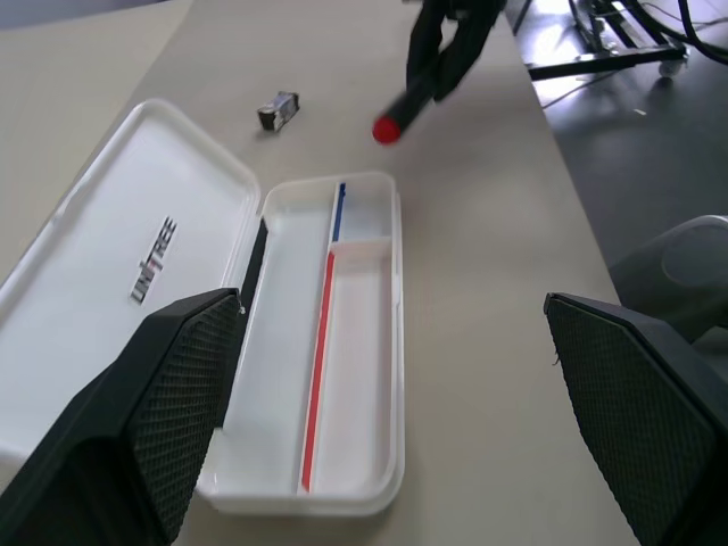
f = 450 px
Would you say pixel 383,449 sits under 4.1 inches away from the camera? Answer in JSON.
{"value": false}
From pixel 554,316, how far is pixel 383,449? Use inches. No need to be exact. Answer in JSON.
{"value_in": 4}
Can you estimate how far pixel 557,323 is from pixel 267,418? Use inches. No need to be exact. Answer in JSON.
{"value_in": 6}
